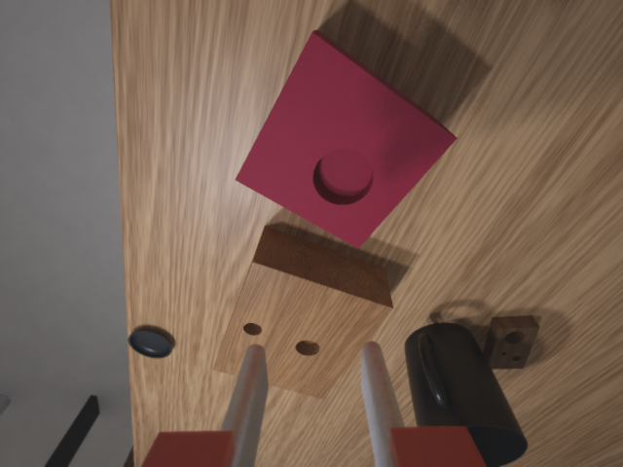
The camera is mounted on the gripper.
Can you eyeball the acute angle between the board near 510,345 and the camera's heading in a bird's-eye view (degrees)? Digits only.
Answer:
12
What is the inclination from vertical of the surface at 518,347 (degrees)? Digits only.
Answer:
89
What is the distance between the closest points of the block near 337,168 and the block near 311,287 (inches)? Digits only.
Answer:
1.8
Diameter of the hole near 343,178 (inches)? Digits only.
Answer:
1.6
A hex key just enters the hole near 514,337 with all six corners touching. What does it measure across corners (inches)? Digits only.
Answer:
0.8
